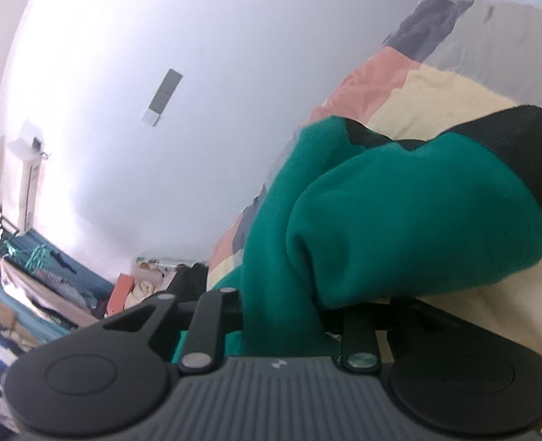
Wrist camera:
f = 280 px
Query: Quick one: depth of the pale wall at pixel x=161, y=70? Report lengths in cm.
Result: About 134.1 cm
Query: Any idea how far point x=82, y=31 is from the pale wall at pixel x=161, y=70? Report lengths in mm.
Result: About 668 mm
